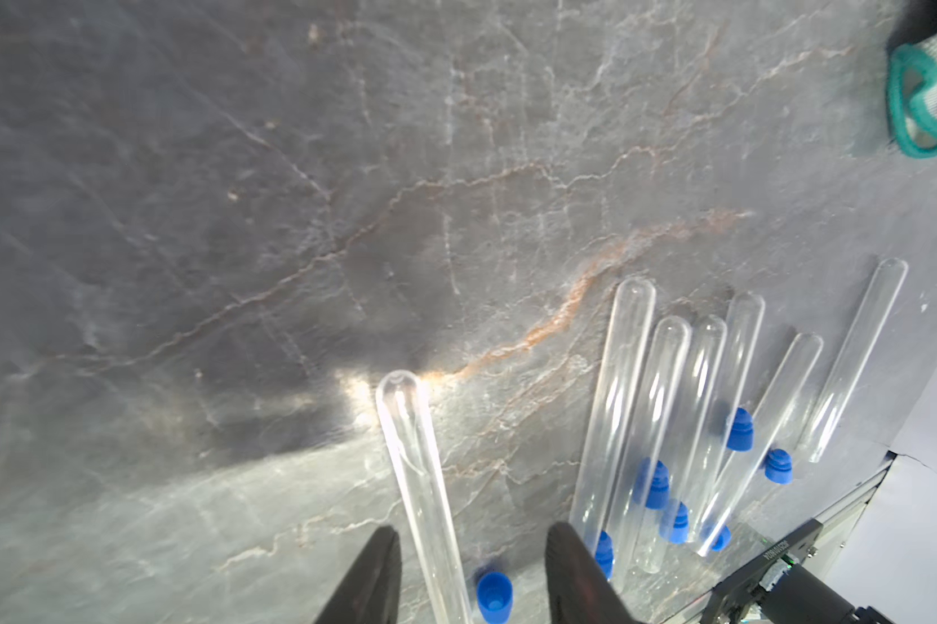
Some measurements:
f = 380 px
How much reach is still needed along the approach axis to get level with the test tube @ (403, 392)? 3 centimetres
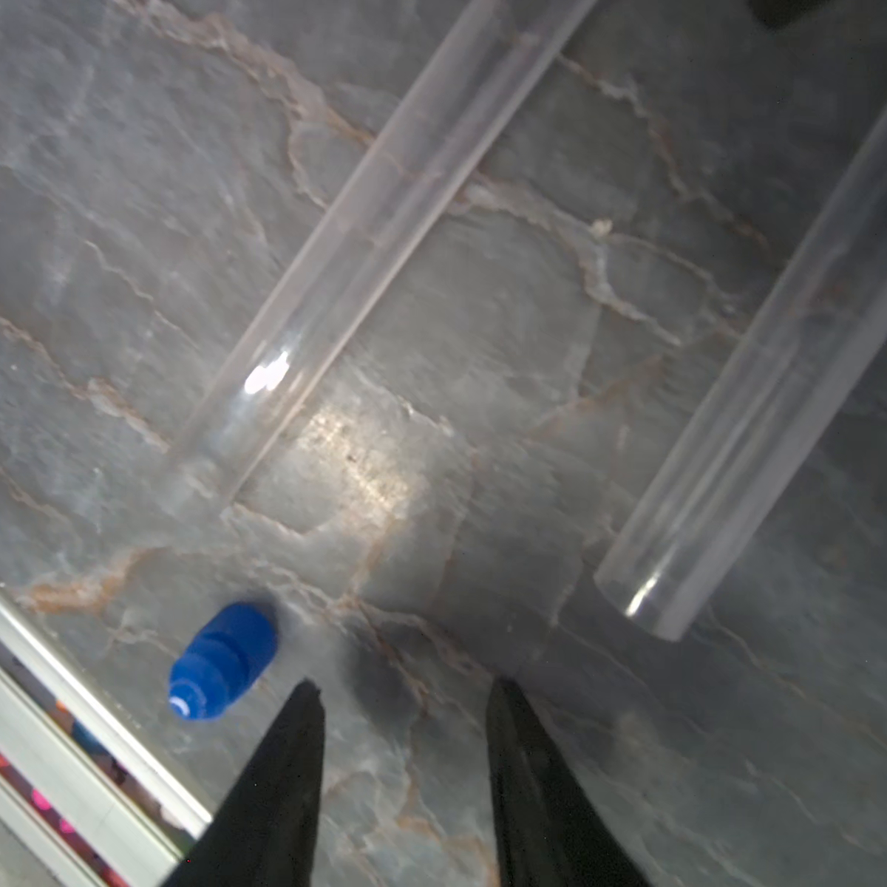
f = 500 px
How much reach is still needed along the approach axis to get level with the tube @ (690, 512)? 1 centimetre
